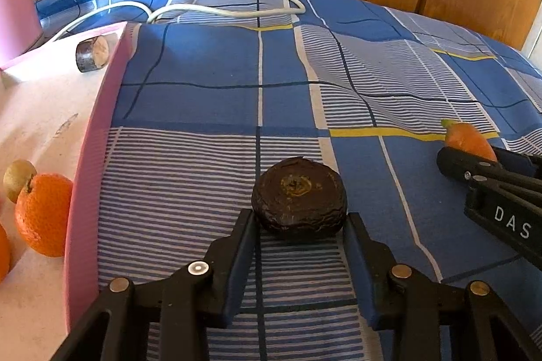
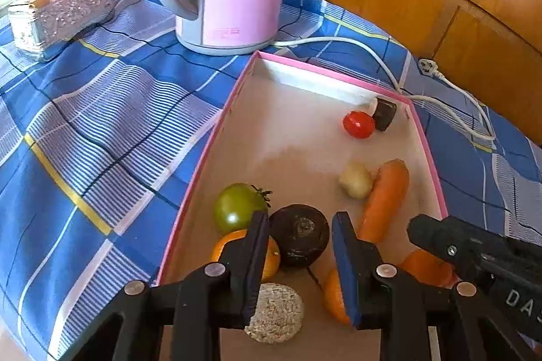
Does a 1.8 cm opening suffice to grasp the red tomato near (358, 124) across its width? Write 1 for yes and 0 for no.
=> 0
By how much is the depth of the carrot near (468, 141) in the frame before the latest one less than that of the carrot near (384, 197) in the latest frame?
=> 4.5 cm
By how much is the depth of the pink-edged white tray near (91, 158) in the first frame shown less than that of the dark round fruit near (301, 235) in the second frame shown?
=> 4.9 cm
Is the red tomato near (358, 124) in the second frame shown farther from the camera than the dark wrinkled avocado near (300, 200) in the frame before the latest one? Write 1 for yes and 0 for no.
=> 1
